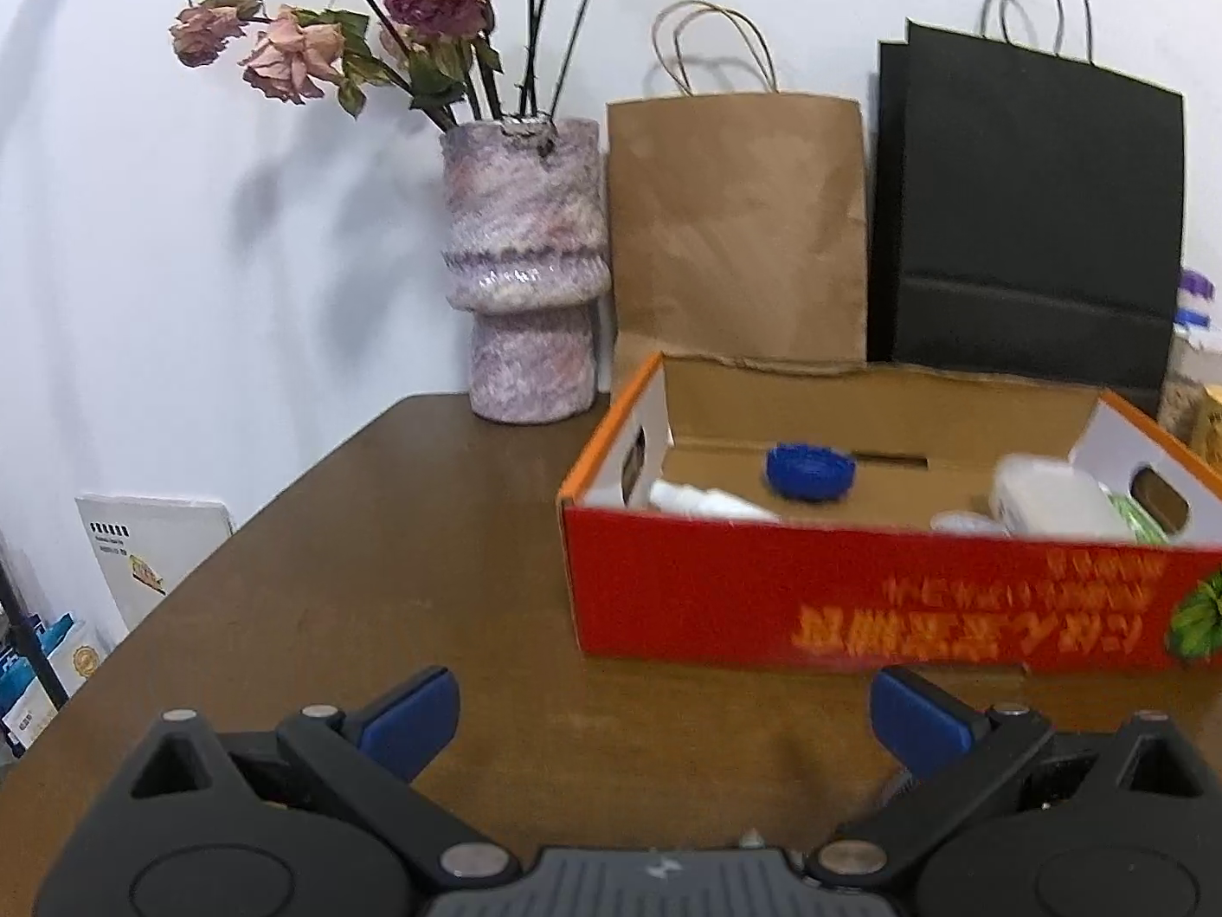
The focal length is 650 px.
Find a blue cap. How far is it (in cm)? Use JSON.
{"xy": [801, 471], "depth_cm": 37.5}
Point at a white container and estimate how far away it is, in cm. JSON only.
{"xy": [1051, 499], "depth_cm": 29.8}
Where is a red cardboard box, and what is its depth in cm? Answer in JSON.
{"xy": [850, 584], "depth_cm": 22.7}
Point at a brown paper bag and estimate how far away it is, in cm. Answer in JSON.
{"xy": [735, 197], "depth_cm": 46.1}
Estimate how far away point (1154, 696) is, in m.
0.219
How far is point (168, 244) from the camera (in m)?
0.569
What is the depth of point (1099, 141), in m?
0.351
